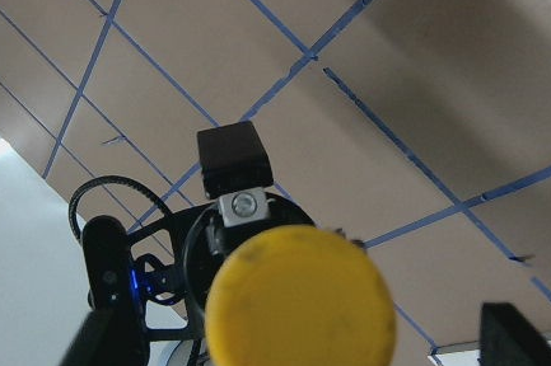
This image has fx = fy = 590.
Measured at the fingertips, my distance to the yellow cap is 5.1 centimetres.
